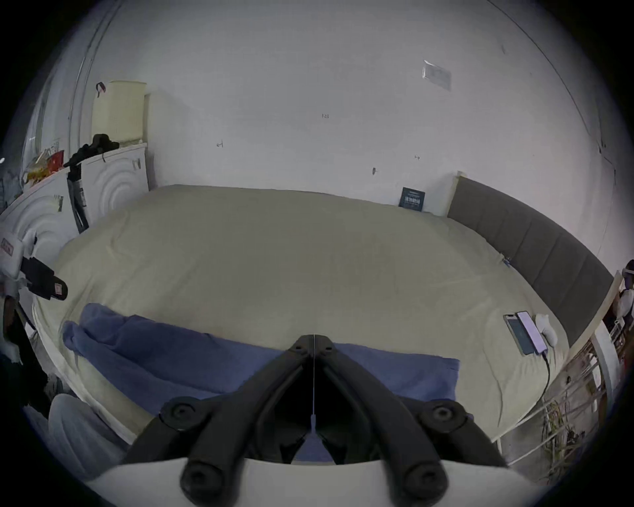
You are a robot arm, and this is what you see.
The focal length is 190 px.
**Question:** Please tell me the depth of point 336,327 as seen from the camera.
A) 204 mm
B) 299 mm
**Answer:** B) 299 mm

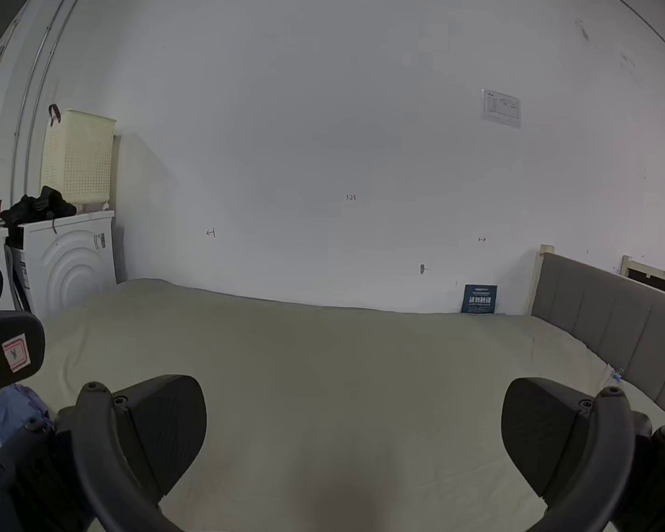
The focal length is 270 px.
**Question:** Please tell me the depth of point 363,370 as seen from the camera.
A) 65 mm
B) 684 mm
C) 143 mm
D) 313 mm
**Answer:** B) 684 mm

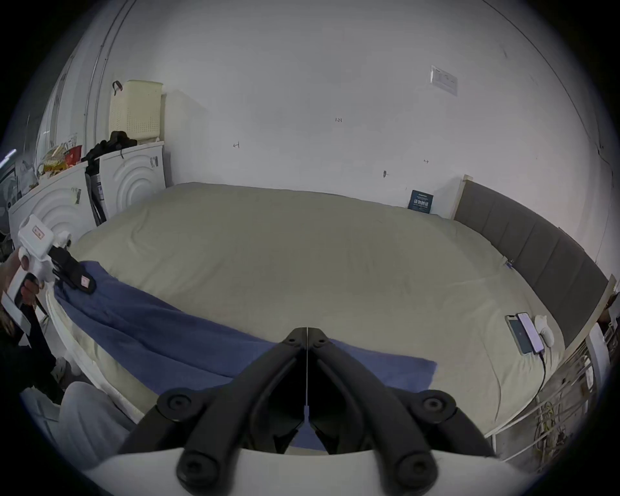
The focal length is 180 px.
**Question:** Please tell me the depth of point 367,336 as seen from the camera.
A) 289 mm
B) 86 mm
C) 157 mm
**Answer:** A) 289 mm

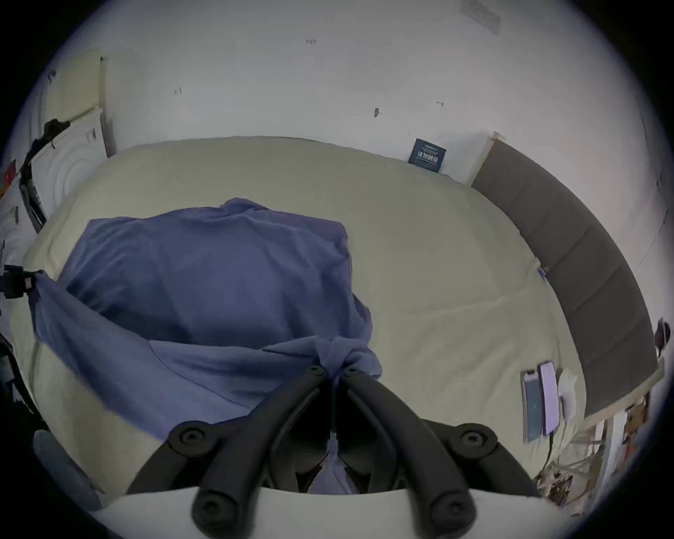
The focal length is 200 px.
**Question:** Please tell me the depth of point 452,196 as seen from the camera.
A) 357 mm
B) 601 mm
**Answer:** B) 601 mm

